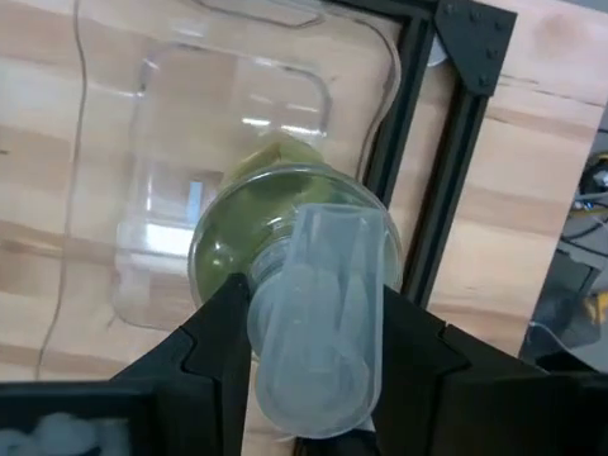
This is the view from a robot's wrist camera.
Note to self: check how much farther point 231,155 is from the camera than point 337,321. Measure in cm.
Answer: 23.1cm
Estimate the real-world distance between point 134,288 and point 337,321. Measure in cm.
Answer: 28.3cm
Depth to point 134,288, please. Measure in cm.
Answer: 33.0cm
How far back from the lens is point 143,155 (cm)?
Answer: 31.0cm
Tell me the distance from the camera to point 450,161. Measure in cm.
Answer: 33.5cm
How far is point 48,133 from me, looking through this camera (cm)?
Answer: 29.6cm
